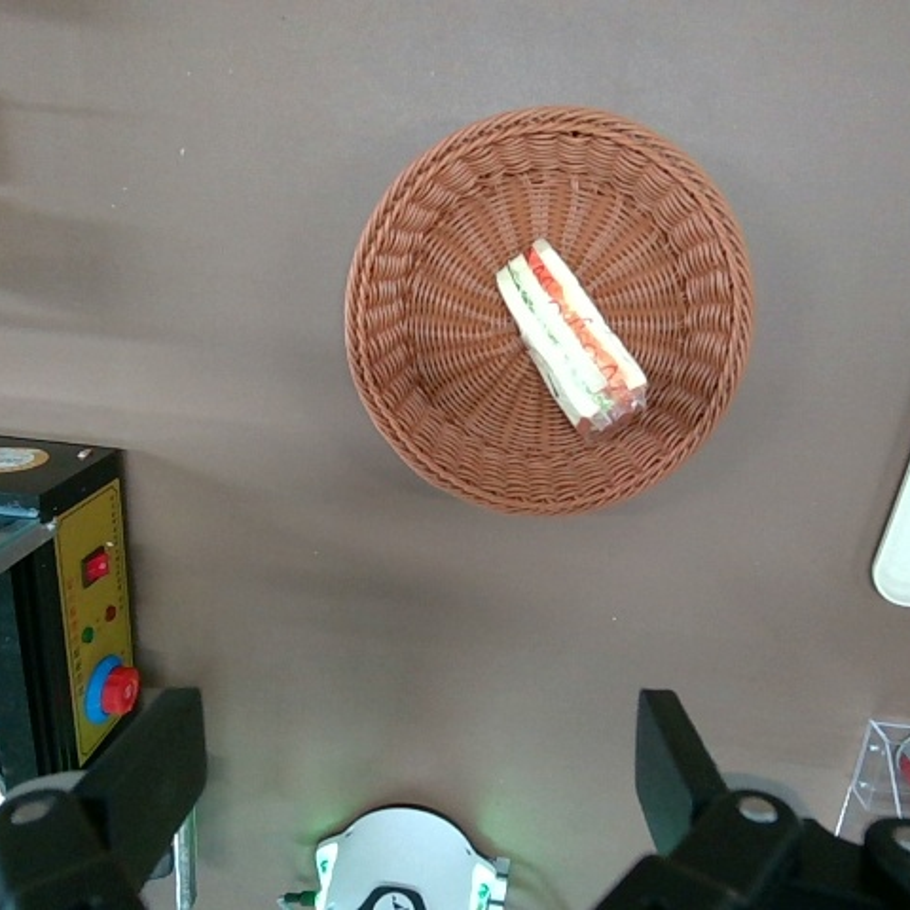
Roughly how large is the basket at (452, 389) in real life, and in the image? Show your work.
True size ≈ 29.1 cm
Opposite edges: (548, 109), (548, 514)
Apparent size = 514 - 109 = 405 px
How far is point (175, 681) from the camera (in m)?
0.71
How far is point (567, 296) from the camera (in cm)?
52.6
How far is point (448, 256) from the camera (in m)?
0.56
